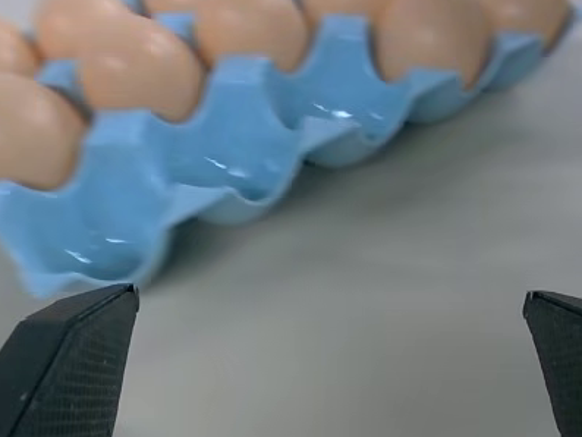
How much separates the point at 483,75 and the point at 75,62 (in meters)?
0.149

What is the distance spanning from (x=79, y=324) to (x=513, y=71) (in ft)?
0.696

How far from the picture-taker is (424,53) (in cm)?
21.7

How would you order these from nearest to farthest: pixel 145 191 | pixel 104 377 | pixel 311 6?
pixel 104 377 < pixel 145 191 < pixel 311 6

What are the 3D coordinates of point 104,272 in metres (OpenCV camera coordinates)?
(-0.057, 0.017, 0.176)

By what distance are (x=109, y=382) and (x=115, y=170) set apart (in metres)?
0.107

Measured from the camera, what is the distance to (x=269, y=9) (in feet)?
0.708

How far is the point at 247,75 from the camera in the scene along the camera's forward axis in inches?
7.98

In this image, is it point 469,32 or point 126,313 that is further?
point 469,32

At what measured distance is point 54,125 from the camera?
0.185m

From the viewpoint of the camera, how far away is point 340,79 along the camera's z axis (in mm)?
220

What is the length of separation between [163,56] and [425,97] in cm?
9.3

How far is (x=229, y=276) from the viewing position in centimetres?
18.4

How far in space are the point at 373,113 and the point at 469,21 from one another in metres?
0.052

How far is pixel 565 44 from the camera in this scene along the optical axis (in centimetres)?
28.1

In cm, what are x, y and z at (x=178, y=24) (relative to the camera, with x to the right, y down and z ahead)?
(-4.3, -7.3, 22.6)

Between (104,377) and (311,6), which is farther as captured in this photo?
(311,6)

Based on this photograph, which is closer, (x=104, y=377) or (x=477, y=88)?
(x=104, y=377)

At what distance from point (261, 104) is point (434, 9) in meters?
0.077

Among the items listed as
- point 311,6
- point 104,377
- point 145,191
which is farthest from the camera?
point 311,6

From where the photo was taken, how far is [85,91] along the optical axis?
20.1cm

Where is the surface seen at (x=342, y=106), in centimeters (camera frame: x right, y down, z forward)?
(1.9, -4.1, 21.9)

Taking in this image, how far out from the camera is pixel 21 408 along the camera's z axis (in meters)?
0.060
